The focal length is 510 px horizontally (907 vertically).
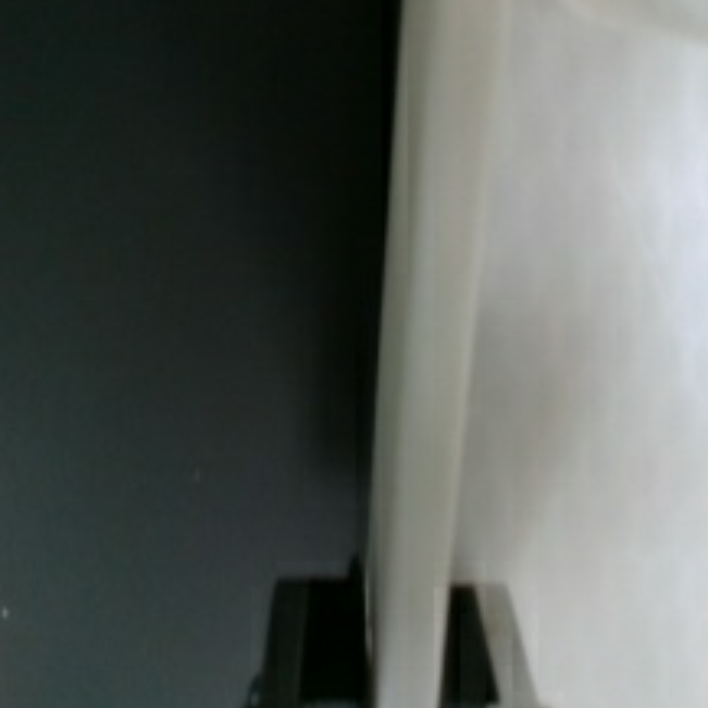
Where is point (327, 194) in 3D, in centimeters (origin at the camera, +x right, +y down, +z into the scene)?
(-0.4, -1.5, 8.7)

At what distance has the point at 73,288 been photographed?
9.1cm

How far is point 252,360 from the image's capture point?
0.305 ft

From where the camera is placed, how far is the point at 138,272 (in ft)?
0.30

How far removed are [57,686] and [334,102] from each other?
0.09 m

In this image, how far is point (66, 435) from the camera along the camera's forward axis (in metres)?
0.10

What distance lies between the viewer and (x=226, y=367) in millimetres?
93

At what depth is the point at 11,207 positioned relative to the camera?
0.09 meters

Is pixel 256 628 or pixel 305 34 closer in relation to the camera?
pixel 305 34

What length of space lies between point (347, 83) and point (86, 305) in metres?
0.05

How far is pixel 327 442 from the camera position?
0.316 feet

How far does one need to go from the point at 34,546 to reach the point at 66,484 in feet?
0.04

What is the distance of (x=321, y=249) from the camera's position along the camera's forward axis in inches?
3.50

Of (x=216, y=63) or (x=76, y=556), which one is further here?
(x=76, y=556)

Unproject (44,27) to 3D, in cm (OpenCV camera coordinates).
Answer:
(-4.9, -2.9, 8.2)

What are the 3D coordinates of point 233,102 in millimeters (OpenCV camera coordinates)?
(-20, -23, 84)

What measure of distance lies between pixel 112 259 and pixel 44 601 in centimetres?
4.6

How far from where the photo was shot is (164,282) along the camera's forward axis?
3.55 inches

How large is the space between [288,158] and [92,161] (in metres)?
0.03

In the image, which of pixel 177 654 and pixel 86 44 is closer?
pixel 86 44

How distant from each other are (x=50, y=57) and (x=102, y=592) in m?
0.06
